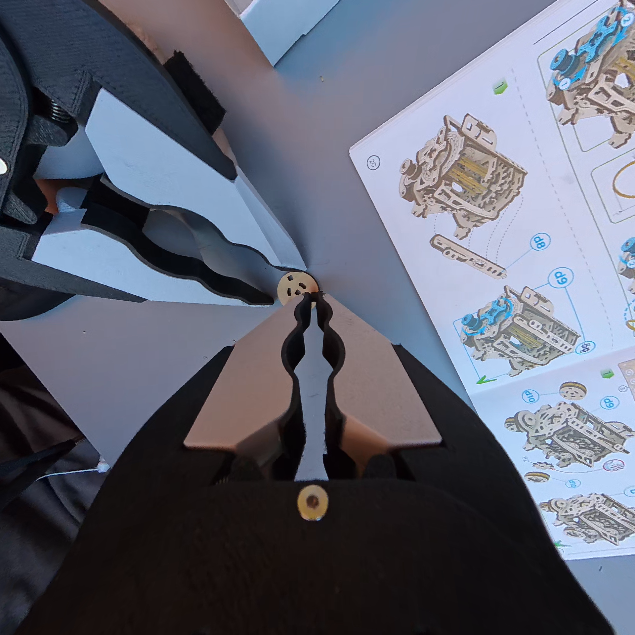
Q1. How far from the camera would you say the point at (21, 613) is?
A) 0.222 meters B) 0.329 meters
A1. A

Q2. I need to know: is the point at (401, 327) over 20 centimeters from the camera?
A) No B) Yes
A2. A

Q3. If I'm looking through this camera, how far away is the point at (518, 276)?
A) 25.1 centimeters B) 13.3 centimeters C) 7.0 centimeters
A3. B

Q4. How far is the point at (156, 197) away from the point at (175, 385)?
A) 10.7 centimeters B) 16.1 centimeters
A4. B

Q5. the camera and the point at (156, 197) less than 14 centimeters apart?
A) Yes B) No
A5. A

